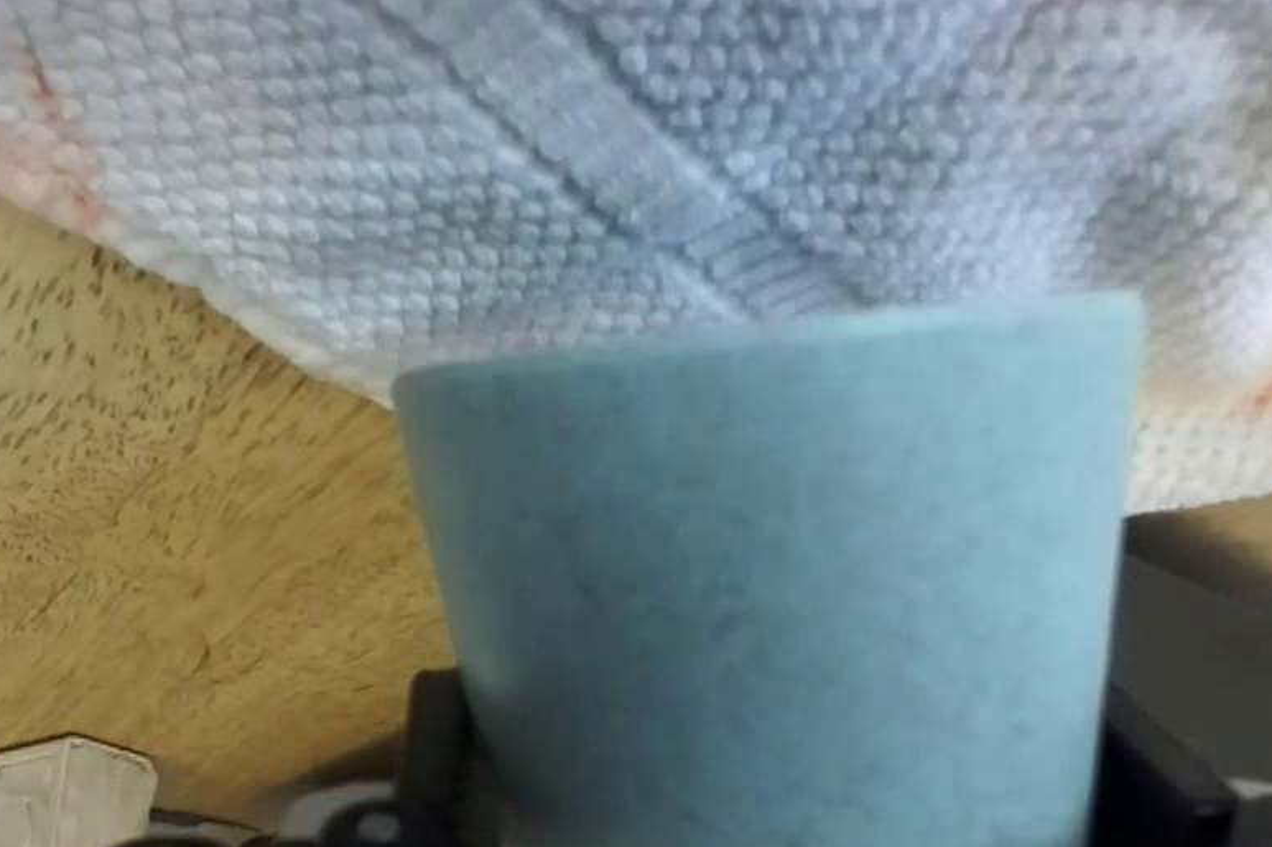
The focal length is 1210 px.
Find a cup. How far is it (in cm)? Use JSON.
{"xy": [795, 612], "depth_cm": 11.6}
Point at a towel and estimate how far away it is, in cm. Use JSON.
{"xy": [631, 153], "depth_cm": 17.1}
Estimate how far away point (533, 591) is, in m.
0.127
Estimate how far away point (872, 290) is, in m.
0.195
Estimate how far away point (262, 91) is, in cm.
15.9
